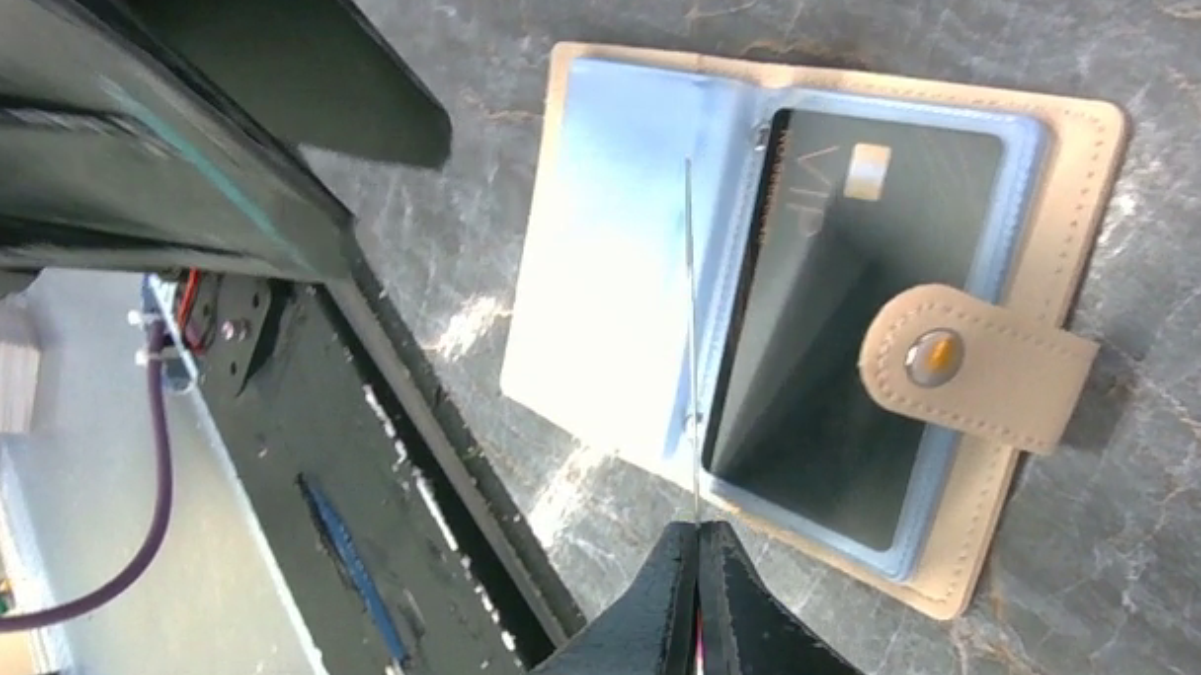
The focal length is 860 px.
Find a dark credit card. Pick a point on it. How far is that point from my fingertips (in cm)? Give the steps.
Where the fingertips would meet: at (700, 537), depth ≈ 14.9 cm
Dark credit card: at (876, 184), depth ≈ 17.5 cm
Forward = object depth − fingertip depth = 17.5 − 14.9 = 2.6 cm
Right of the fingertips ≈ 3.6 cm
Down from the fingertips ≈ -6.9 cm
Distance = √(forward² + right² + down²) = √(2.6² + 3.6² + (-6.9)²) = 8.2 cm
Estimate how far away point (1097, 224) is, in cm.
15.5
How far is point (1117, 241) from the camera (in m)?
0.153
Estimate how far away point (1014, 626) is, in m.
0.171
